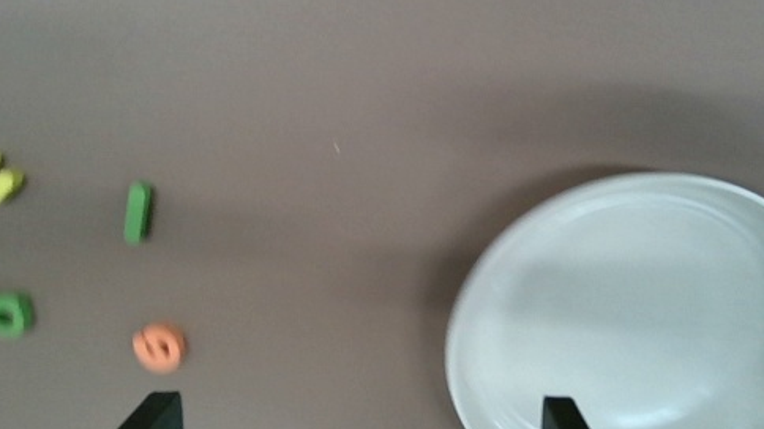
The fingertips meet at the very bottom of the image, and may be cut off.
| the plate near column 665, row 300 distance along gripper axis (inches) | 6.1 |
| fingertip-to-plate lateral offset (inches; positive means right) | 5.8 |
